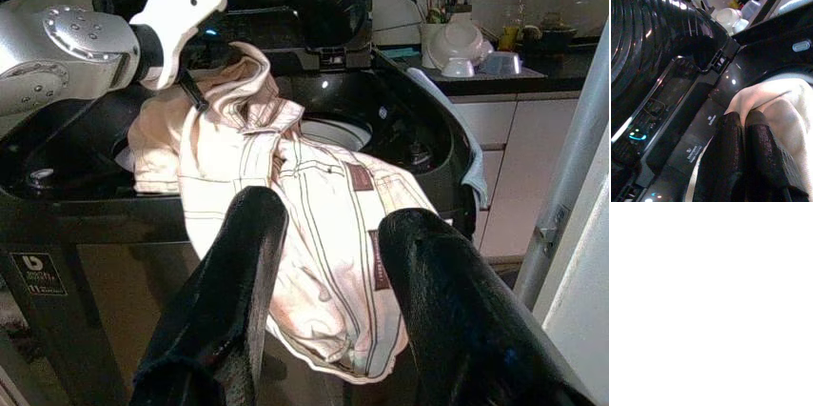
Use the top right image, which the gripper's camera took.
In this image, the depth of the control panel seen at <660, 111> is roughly 40.5 centimetres.
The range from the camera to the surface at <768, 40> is 40.2 centimetres.
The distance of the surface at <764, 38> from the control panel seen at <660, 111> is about 29.3 centimetres.
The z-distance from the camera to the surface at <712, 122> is 47.5 centimetres.
